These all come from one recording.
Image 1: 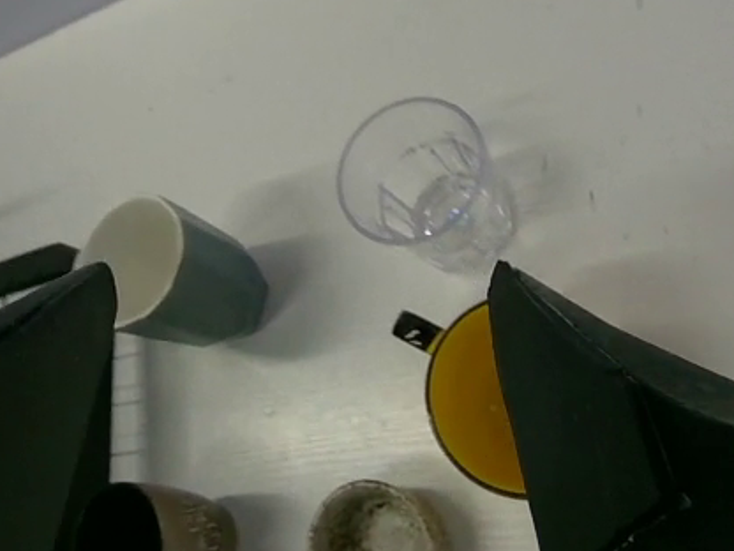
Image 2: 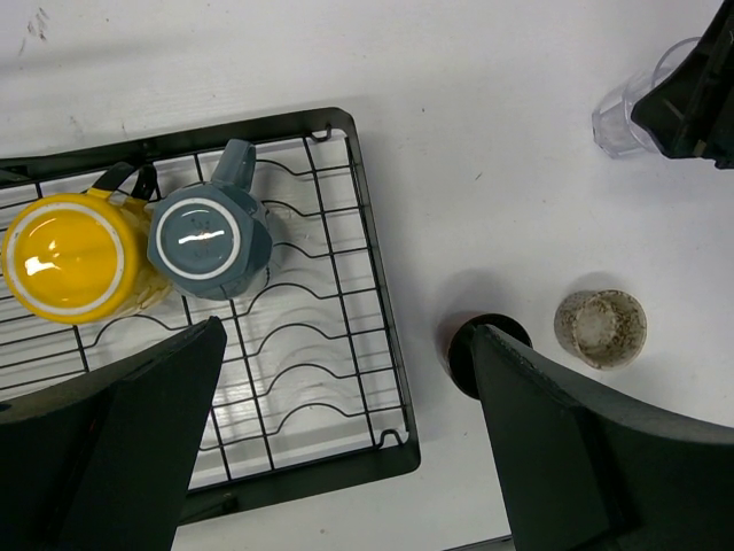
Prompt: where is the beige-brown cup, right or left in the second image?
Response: Right.

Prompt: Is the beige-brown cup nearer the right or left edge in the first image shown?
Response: Left.

